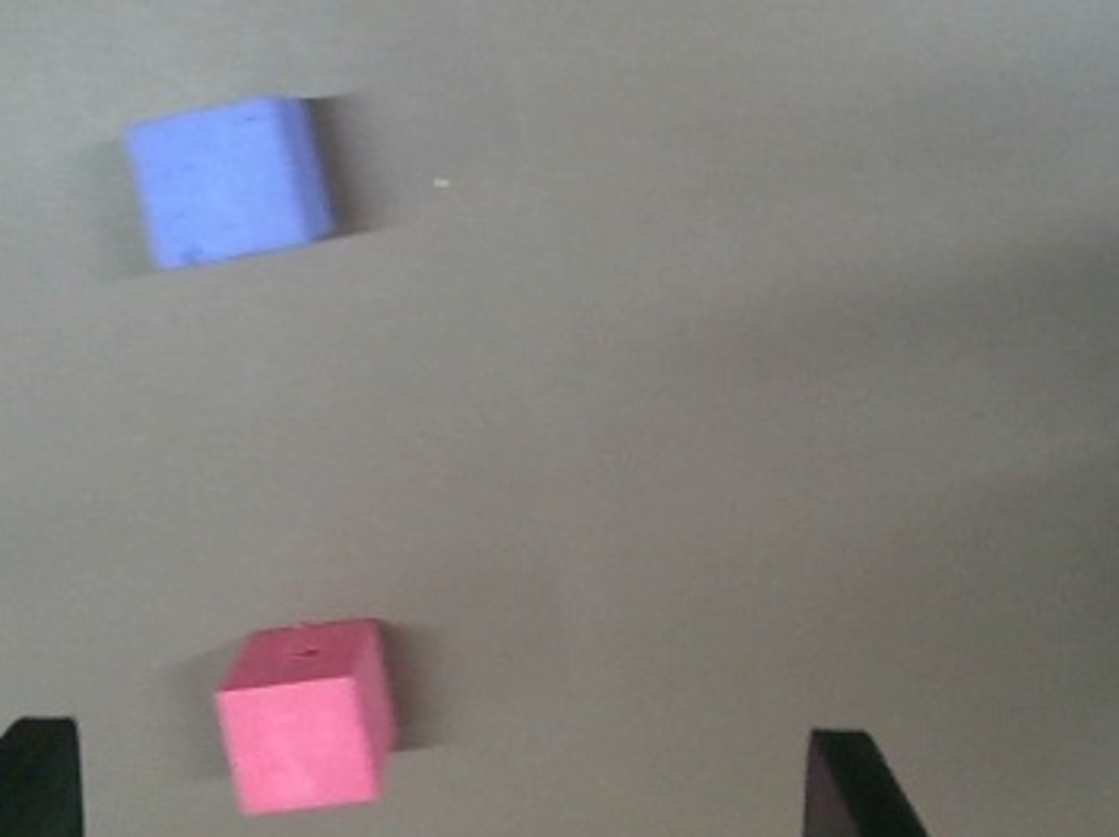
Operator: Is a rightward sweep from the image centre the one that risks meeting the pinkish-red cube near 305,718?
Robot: no
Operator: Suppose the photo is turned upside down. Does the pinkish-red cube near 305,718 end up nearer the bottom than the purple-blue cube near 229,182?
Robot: no
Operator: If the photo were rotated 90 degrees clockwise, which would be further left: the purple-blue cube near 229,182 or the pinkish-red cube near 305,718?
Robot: the pinkish-red cube
